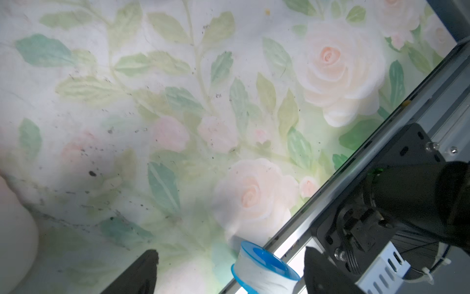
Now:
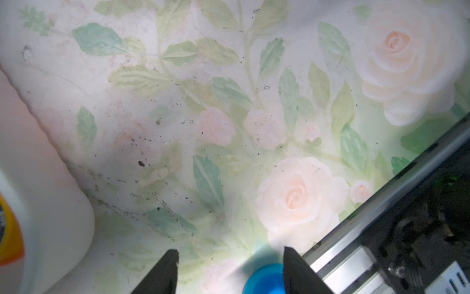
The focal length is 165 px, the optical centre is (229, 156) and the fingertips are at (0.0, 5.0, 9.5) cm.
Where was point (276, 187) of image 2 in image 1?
[231, 188]
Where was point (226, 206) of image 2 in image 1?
[183, 210]
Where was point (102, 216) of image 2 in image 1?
[48, 231]
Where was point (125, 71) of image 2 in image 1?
[74, 82]
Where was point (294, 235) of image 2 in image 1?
[250, 232]
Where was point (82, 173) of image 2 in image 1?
[25, 187]
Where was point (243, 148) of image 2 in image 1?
[198, 153]
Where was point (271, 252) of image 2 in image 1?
[228, 250]
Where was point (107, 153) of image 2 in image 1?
[54, 165]
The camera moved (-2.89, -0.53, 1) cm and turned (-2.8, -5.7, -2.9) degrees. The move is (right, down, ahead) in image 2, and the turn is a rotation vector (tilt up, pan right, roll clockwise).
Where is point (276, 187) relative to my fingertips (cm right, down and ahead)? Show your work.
Same point in image 1: (231, 188)
Lens distortion: small
Without the rotation = (231, 188) rotated by (2.8, 5.7, 2.9) degrees = (246, 180)
Shift in x = 246 − 276 = -30 px
Pixels from centre = 246 − 229 = 17 px
Depth = (focal length × move right − pixels from centre × move ahead) / shift = (165 × (-2.89) − 17 × 1) / (-30) = (-476.85 − 17) / (-30) = -493.85 / (-30) = 16.5 cm
Right of the camera = (x − centre x) × depth / focal length = (276 − 229) × 16.5 / 165 = 4.7 cm
Down from the camera = (y − centre y) × depth / focal length = (187 − 156) × 16.5 / 165 = 3.1 cm
Offset = (right, down, depth) − fingertips = (4.7, 3.1, 16.5) − (0.0, 5.0, 9.5) = (4.7, -1.9, 7.0) cm
If I closed now, would that point be between the fingertips? no
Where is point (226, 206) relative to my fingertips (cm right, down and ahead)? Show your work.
Same point in image 1: (183, 210)
Lens distortion: small
Without the rotation = (183, 210) rotated by (2.8, 5.7, 2.9) degrees = (198, 198)
Shift in x = 198 − 226 = -28 px
Pixels from centre = 198 − 229 = -31 px
Depth = (focal length × move right − pixels from centre × move ahead) / shift = (165 × (-2.89) − (-31) × 1) / (-28) = (-476.85 − (-31)) / (-28) = -445.85 / (-28) = 15.9 cm
Right of the camera ≈ -0.3 cm
Down from the camera ≈ 4.5 cm
Offset = (right, down, depth) − fingertips = (-0.3, 4.5, 15.9) − (0.0, 5.0, 9.5) = (-0.3, -0.5, 6.4) cm
If I closed now, would that point be between the fingertips? no
